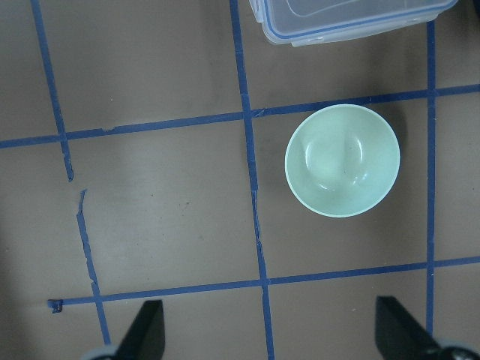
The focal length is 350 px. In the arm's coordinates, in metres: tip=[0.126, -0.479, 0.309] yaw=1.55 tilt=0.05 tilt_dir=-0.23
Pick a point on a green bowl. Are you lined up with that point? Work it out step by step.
Green bowl: at (342, 157)
Where the gripper would land: (253, 185)
Gap right in the picture ≈ 0.117 m
Gap up in the picture ≈ 0.037 m
Picture right, in the arm's axes = (cos(yaw), sin(yaw)) = (cos(1.55), sin(1.55)) = (0.021, 1.000)
Picture up, in the arm's axes = (-sin(yaw), cos(yaw)) = (-1.000, 0.021)
Move = gap right · picture right + gap up · picture up = 0.117 · (0.021, 1.000) + 0.037 · (-1.000, 0.021) = (-0.035, 0.118) m
New position = tip + move = (0.126, -0.479) + (-0.035, 0.118) = (0.091, -0.361) m
Distance to move = √((-0.035)² + 0.118²) = 0.123 m
Lined up (within 0.02 m)? 0.123 ≥ 0.02, so no
